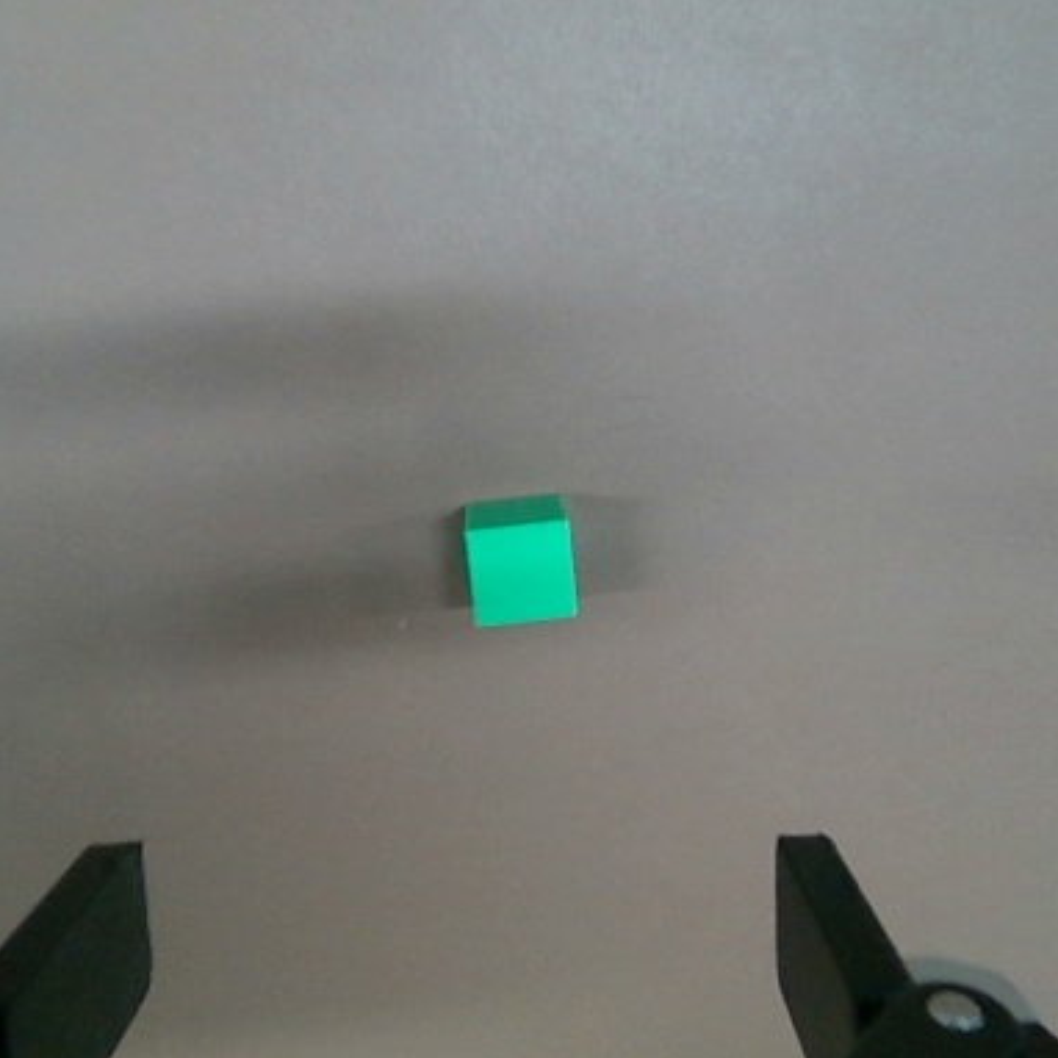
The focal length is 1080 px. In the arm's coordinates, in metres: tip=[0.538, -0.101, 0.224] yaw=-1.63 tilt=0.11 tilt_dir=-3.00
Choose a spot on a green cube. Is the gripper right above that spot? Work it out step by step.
Green cube: pixel (522, 563)
Where the gripper would land: (481, 488)
Gap right in the image: about 0.014 m
Gap up in the image: about -0.019 m
Image right, in the arm's axes = (cos(yaw), sin(yaw)) = (cos(-1.63), sin(-1.63)) = (-0.059, -0.998)
Image up, in the arm's axes = (-sin(yaw), cos(yaw)) = (0.998, -0.059)
Move = gap right * image right + gap up * image up = 0.014 * (-0.059, -0.998) + (-0.019) * (0.998, -0.059) = (-0.020, -0.013) m
New position = tip + move = (0.538, -0.101) + (-0.020, -0.013) = (0.518, -0.114) m
Distance to move = sqrt((-0.020)^2 + (-0.013)^2) = 0.024 m
Lined up (within 0.02 m)? 0.024 >= 0.02, so no
